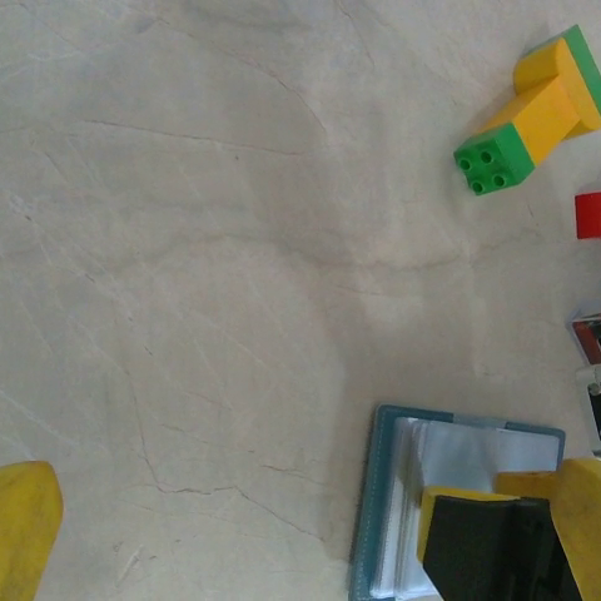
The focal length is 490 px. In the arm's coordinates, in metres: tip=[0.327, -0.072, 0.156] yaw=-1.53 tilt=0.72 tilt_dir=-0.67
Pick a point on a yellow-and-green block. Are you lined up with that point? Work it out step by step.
Yellow-and-green block: pixel (562, 100)
Going straight down, the gripper lands at: (146, 404)
Gap right in the picture ≈ 0.238 m
Gap up in the picture ≈ 0.171 m
Picture right, in the arm's axes = (cos(yaw), sin(yaw)) = (cos(-1.53), sin(-1.53)) = (0.041, -0.999)
Picture up, in the arm's axes = (-sin(yaw), cos(yaw)) = (0.999, 0.041)
Move = gap right * picture right + gap up * picture up = 0.238 * (0.041, -0.999) + 0.171 * (0.999, 0.041) = (0.181, -0.231) m
Goal = tip + move = (0.327, -0.072) + (0.181, -0.231) = (0.508, -0.303) m
Distance to move = sqrt(0.181^2 + (-0.231)^2) = 0.293 m
Lined up (within 0.02 m)? 0.293 >= 0.02, so no
